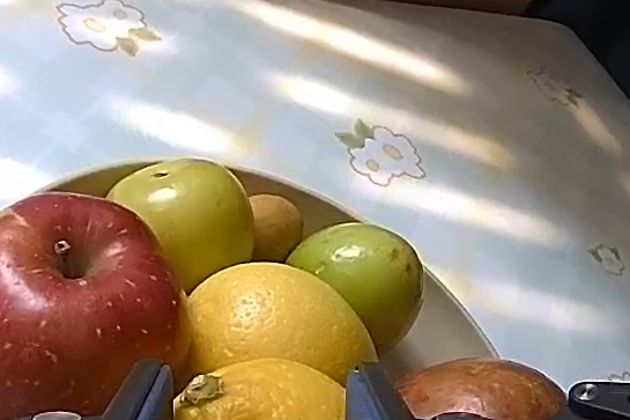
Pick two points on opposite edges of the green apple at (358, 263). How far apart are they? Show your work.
True span: about 4.0 cm
Endpoints: (323, 229), (414, 318)
Span in pixels = sqrt((414 - 323)^2 + (318 - 229)^2) = 127 px
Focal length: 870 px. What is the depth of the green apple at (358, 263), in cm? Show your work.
Depth = focal length * true span / span in pixels = 870 * 4.0 / 127 = 27.4 cm
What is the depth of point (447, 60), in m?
0.489
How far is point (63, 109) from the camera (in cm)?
31.9
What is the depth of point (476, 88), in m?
0.480
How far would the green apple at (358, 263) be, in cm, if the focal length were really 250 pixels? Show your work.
Depth = focal length * true span / span in pixels = 250 * 4.0 / 127 = 7.9 cm
